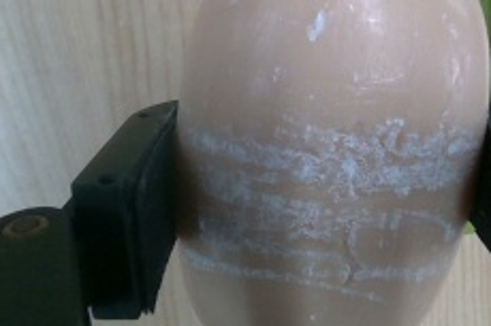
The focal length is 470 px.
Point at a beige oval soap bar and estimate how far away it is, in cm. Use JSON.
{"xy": [336, 92], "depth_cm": 6.6}
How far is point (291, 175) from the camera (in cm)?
6.9
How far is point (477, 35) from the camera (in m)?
0.072
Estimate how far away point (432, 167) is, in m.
0.071
